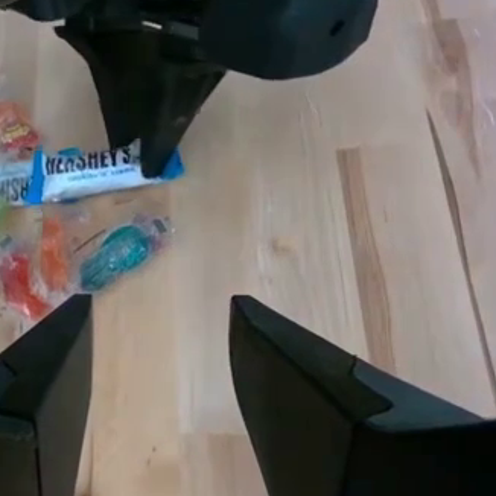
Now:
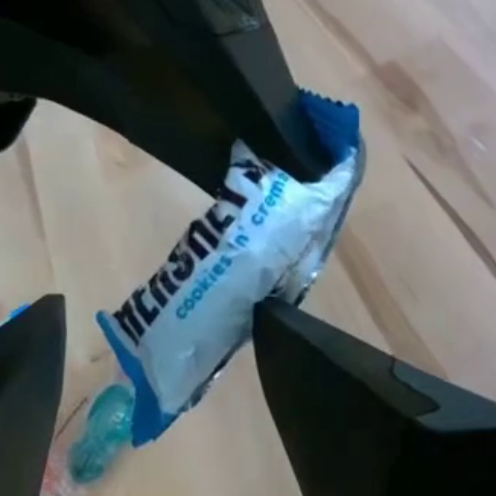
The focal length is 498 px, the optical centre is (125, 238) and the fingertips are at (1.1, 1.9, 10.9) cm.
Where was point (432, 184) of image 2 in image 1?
[439, 139]
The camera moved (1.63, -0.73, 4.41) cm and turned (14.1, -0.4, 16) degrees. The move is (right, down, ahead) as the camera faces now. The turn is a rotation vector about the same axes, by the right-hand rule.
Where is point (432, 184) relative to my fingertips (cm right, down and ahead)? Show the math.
Same point in image 1: (439, 139)
Lens distortion: small
With the camera's turn undone = (439, 139) rotated by (-14.1, 0.4, -16) degrees = (410, 181)
Shift in x = 410 - 432 = -22 px
Pixels from centre = 410 - 125 = 285 px
Depth = (focal length * move right - pixels from centre * move ahead) / shift = (498 * 1.63 - 285 * 4.41) / (-22) = (811.74 - 1256.85) / (-22) = -445.11 / (-22) = 20.2 cm
Right of the camera: about 12.7 cm
Down from the camera: about -2.2 cm
From the fingertips = (right, down, depth) - fingertips = (12.7, -2.2, 20.2) - (1.1, 1.9, 10.9) = (11.6, -4.1, 9.3) cm
If I closed now, would that point be between the fingertips? no
